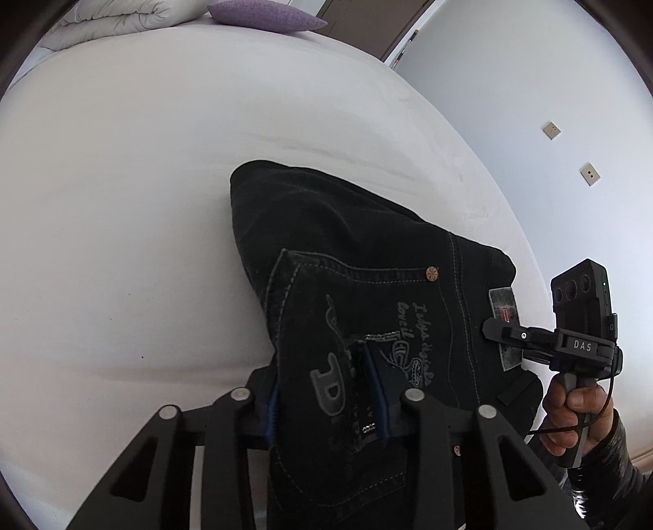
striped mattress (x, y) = no striped mattress in this image
can see the white mattress = true
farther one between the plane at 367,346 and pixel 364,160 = can't see any plane
measured depth of pixel 167,206 = 127 mm
